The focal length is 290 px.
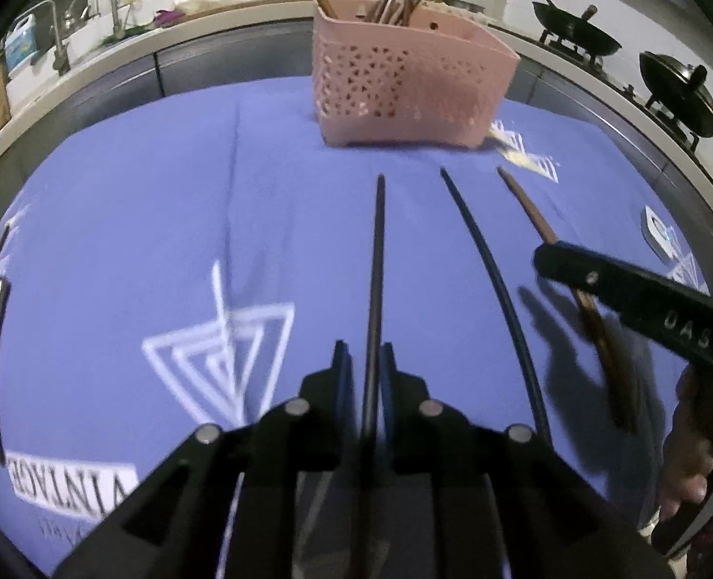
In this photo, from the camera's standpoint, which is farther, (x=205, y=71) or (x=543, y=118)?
(x=205, y=71)

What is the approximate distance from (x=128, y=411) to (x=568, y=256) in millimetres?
229

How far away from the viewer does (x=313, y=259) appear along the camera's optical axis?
0.154m

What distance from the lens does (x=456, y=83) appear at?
0.173m

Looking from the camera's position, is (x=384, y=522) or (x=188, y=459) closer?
(x=188, y=459)

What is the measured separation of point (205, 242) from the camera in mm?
152

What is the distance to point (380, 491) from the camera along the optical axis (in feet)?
0.336

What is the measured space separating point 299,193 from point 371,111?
0.085 meters

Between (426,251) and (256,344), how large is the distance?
107 millimetres

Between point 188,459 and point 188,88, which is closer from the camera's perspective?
point 188,459

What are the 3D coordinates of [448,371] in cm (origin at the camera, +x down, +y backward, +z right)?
(4.0, -13.3, 4.5)

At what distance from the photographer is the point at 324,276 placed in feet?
0.493

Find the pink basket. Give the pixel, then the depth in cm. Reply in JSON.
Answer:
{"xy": [405, 81], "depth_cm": 16.9}

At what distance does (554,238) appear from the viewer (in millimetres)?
184

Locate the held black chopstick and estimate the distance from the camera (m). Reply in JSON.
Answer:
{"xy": [375, 270], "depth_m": 0.154}

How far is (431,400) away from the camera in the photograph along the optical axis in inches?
3.28

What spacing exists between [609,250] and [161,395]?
351 millimetres

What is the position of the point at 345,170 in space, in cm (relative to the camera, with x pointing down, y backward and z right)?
(-8.5, -19.5, -0.8)

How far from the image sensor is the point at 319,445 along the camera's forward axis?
6.9 centimetres
